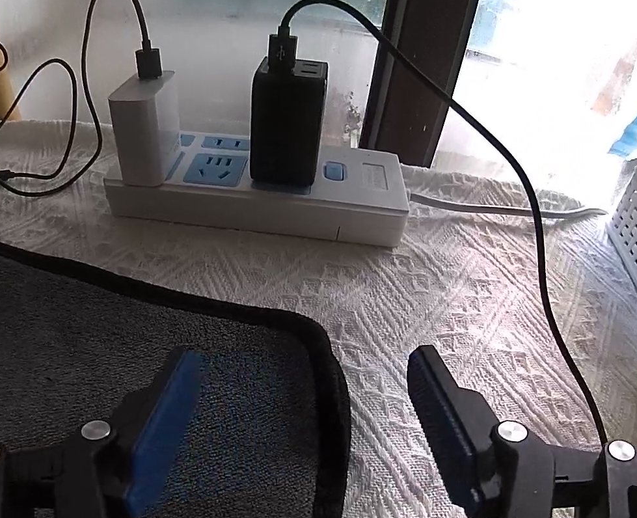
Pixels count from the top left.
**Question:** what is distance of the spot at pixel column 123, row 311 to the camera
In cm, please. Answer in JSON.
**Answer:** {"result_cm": 17.8}

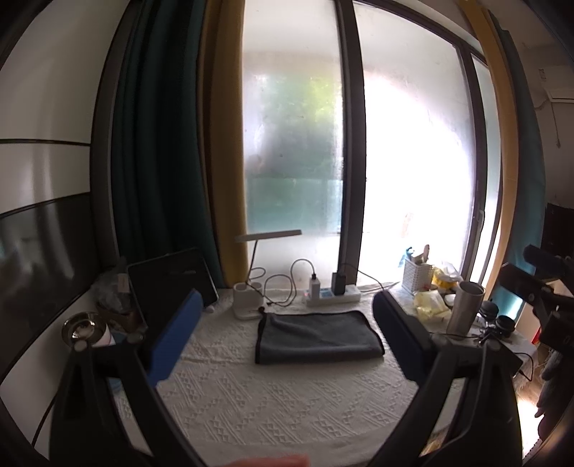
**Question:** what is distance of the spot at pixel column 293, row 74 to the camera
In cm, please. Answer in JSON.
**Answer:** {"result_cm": 68.5}

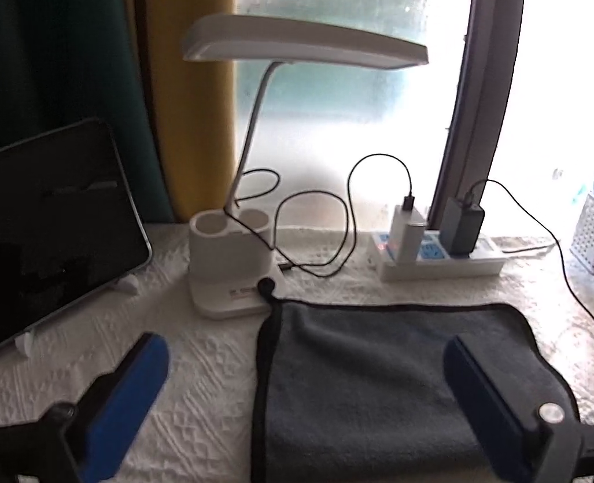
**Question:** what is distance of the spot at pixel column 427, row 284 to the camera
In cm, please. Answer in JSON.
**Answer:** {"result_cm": 41.9}

